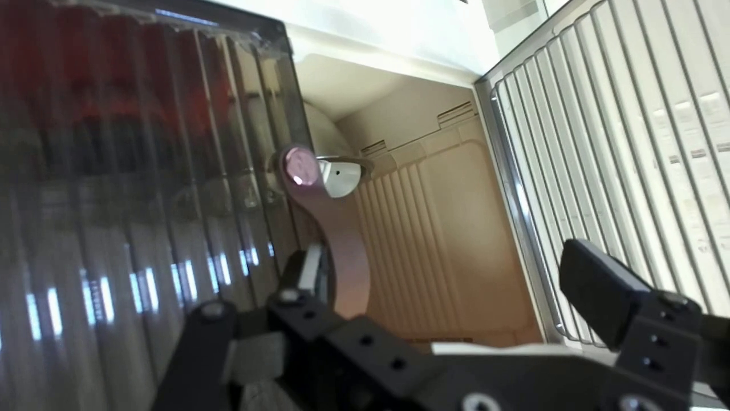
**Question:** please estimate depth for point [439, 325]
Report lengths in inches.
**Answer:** 16.2

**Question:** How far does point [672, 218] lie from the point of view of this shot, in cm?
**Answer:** 21.8

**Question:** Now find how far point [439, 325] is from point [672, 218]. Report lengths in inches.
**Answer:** 9.4

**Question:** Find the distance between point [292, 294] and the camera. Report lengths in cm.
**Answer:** 11.4

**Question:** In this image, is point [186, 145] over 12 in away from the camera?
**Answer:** nope

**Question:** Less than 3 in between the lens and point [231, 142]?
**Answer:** nope

